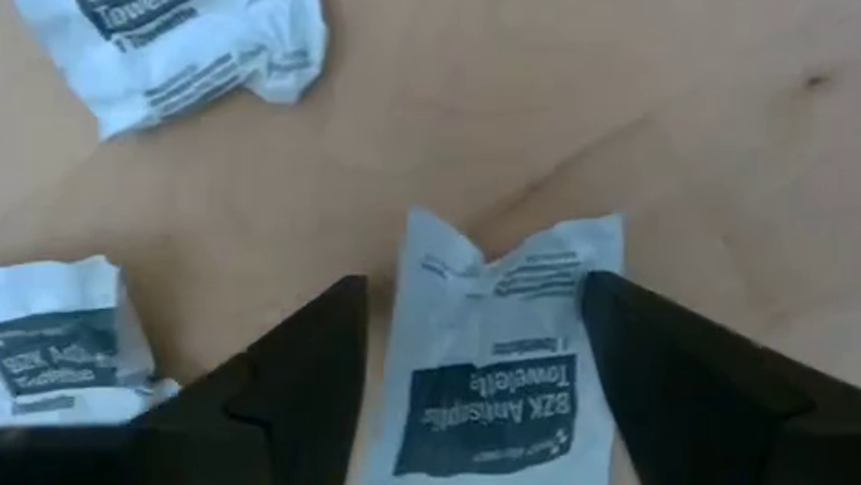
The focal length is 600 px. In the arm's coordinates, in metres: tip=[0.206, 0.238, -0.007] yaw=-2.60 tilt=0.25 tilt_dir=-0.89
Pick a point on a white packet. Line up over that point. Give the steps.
White packet: pixel (496, 359)
Where the gripper would land: (473, 293)
Offset right in the image ~ 0.004 m
Offset up in the image ~ -0.009 m
Image right, in the arm's axes = (cos(yaw), sin(yaw)) = (cos(-2.60), sin(-2.60)) = (-0.857, -0.516)
Image up, in the arm's axes = (-sin(yaw), cos(yaw)) = (0.516, -0.857)
Move = offset right * image right + offset up * image up = 0.004 * (-0.857, -0.516) + (-0.009) * (0.516, -0.857) = (-0.008, 0.006) m
Target = tip + move = (0.206, 0.238) + (-0.008, 0.006) = (0.198, 0.244) m
Distance to move = sqrt((-0.008)**2 + 0.006**2) = 0.010 m
Lined up to begin with (within 0.02 m)? 0.010 < 0.02, so yes
